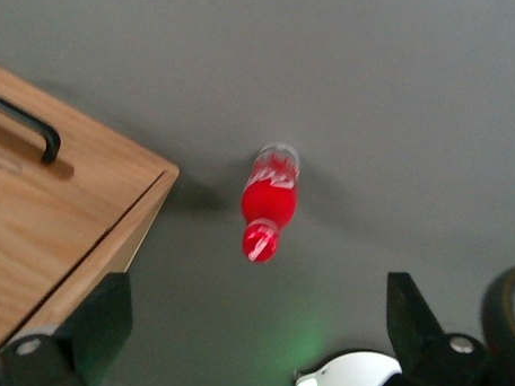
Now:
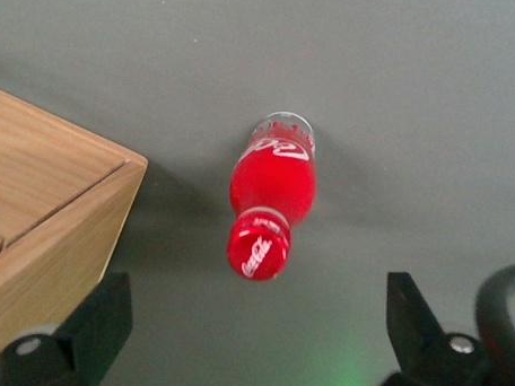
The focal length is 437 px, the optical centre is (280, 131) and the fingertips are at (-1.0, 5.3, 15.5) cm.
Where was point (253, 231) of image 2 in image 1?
[257, 235]
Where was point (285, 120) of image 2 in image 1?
[279, 153]
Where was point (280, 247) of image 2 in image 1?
[272, 244]
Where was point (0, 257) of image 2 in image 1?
[108, 238]
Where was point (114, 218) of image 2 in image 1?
[156, 209]
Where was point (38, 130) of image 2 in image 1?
[108, 145]
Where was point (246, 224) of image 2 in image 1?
[253, 230]
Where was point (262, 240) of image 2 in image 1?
[262, 241]
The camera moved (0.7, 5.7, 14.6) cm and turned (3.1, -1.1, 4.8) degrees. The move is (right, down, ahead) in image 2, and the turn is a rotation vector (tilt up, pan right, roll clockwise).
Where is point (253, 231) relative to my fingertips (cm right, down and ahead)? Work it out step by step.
In image 1: (257, 235)
Lens distortion: small
Corrected for the turn = (257, 235) rotated by (-3.1, 1.1, -4.8) degrees = (275, 261)
Disparity in y = 261 - 231 = 30 px
Pixels from centre = 261 - 131 = 130 px
Depth = (focal length * move down - pixels from centre * move ahead) / disparity = (437 * 5.7 - 130 * 14.6) / 30 = (2490.9 - 1898) / 30 = 592.9 / 30 = 19.8 cm
Right of the camera = (x - centre x) * depth / focal length = (253 - 280) * 19.8 / 437 = -1.2 cm
Down from the camera = (y - centre y) * depth / focal length = (231 - 131) * 19.8 / 437 = 4.5 cm
From the fingertips = (right, down, depth) - fingertips = (-1.2, 4.5, 19.8) - (-1.0, 5.3, 15.5) = (-0.2, -0.8, 4.3) cm
Between the fingers? no
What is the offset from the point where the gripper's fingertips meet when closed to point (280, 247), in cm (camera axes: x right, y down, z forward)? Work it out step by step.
In image 1: (272, 244)
Lens distortion: small
Corrected for the turn = (272, 244) rotated by (-3.1, 1.1, -4.8) degrees = (291, 270)
Disparity in y = 270 - 247 = 23 px
Pixels from centre = 270 - 131 = 139 px
Depth = (focal length * move down - pixels from centre * move ahead) / disparity = (437 * 5.7 - 139 * 14.6) / 23 = (2490.9 - 2029.4) / 23 = 461.5 / 23 = 20.1 cm
Right of the camera = (x - centre x) * depth / focal length = (280 - 280) * 20.1 / 437 = 0.0 cm
Down from the camera = (y - centre y) * depth / focal length = (247 - 131) * 20.1 / 437 = 5.3 cm
From the fingertips = (right, down, depth) - fingertips = (0.0, 5.3, 20.1) - (-1.0, 5.3, 15.5) = (1.0, 0.0, 4.6) cm
Between the fingers? no
